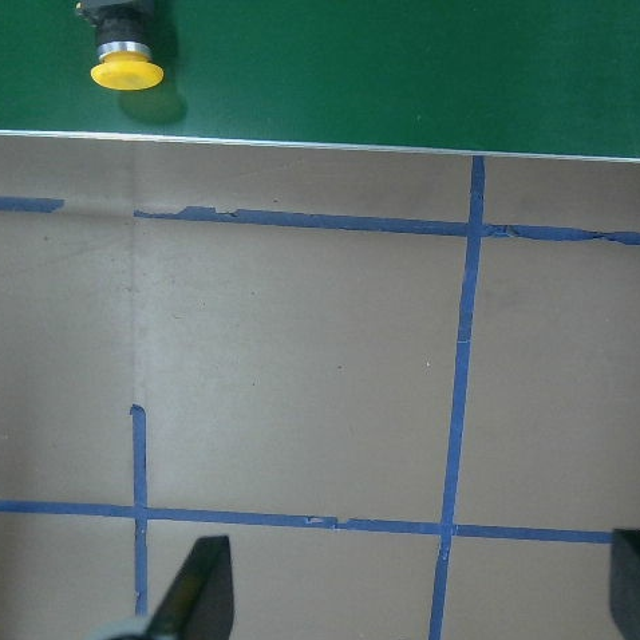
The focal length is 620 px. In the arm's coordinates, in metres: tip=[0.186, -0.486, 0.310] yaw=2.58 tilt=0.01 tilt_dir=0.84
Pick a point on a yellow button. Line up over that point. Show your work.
Yellow button: at (125, 70)
Going straight down, the gripper lands at: (388, 348)
Error right in the picture ≈ -0.144 m
Error up in the picture ≈ 0.178 m
Picture right, in the arm's axes = (cos(yaw), sin(yaw)) = (cos(2.58), sin(2.58)) = (-0.846, 0.533)
Picture up, in the arm's axes = (-sin(yaw), cos(yaw)) = (-0.533, -0.846)
Move = error right × picture right + error up × picture up = -0.144 × (-0.846, 0.533) + 0.178 × (-0.533, -0.846) = (0.027, -0.227) m
Goal = tip + move = (0.186, -0.486) + (0.027, -0.227) = (0.213, -0.713) m
Length of the move = √(0.027² + (-0.227)²) = 0.229 m
Lined up already (within 0.02 m)? 0.229 ≥ 0.02, so no
